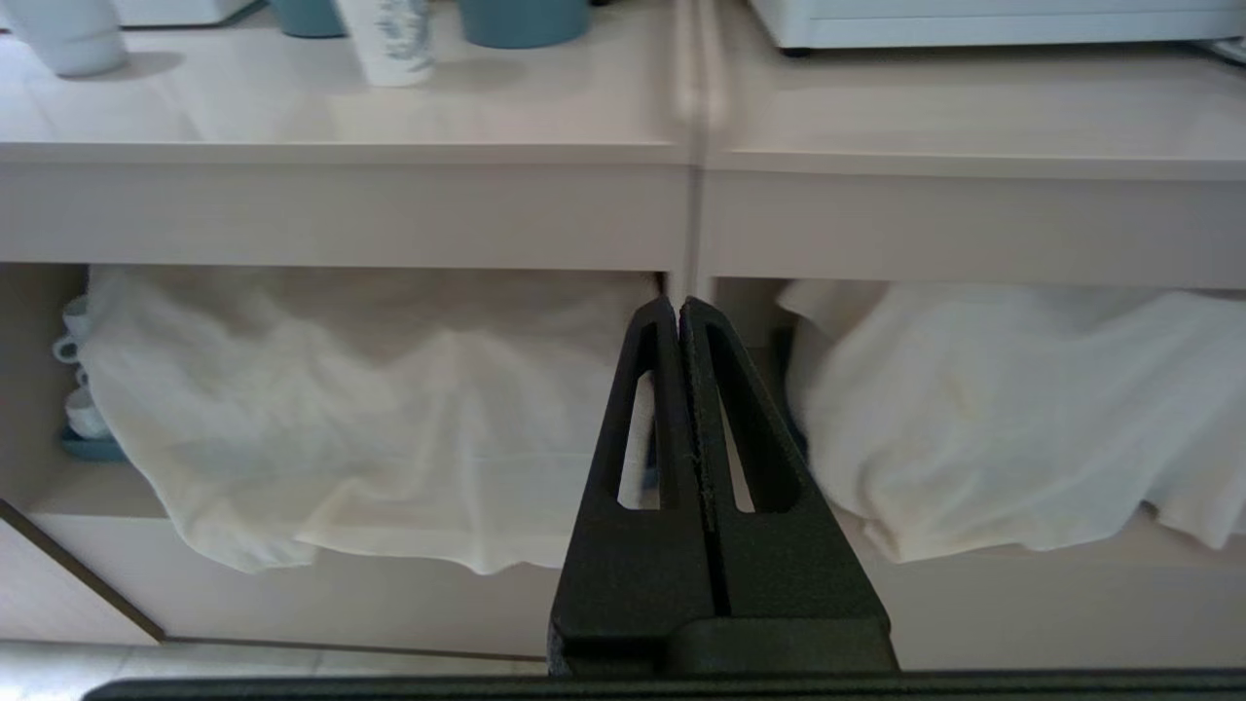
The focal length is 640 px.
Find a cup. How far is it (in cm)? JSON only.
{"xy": [395, 50], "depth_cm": 47.0}
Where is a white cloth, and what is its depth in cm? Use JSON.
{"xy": [352, 410], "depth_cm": 73.5}
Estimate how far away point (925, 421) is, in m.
0.69
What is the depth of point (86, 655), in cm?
103.4
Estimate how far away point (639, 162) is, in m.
0.41
